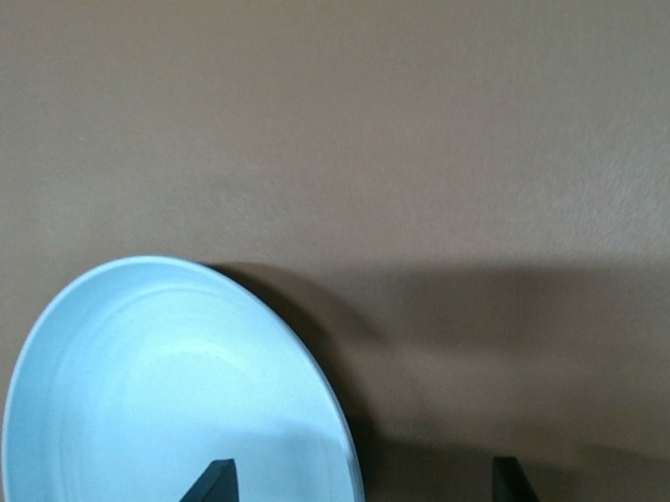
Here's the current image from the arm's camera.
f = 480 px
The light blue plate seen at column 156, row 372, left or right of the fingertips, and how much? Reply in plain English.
Roughly 0.102 m to the left.

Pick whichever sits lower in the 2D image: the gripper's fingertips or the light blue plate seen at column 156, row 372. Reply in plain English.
In the 2D image, the gripper's fingertips appear lower than the light blue plate seen at column 156, row 372.

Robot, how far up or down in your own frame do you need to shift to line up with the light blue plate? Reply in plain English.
0.017 m up in the tool frame.

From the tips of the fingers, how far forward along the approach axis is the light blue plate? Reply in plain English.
I'd say 0.063 m.

